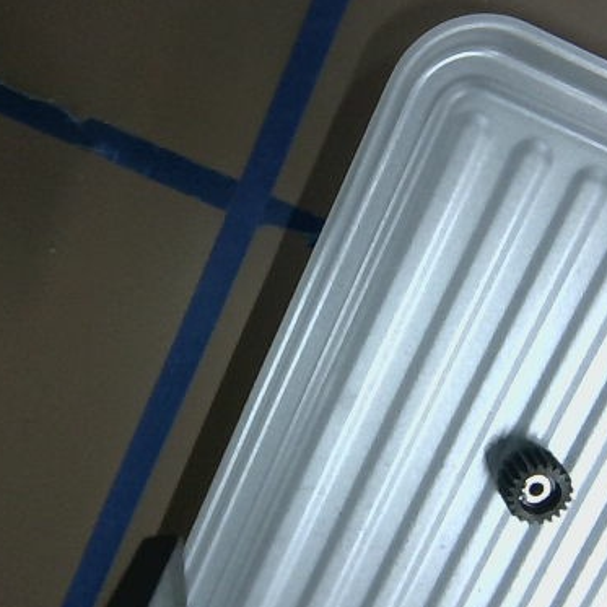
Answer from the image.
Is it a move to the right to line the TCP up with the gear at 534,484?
Yes
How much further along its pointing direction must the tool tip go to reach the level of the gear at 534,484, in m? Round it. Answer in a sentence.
Depth-wise, along the approach, the gear at 534,484 lies in front of the fingers by 0.08 metres.
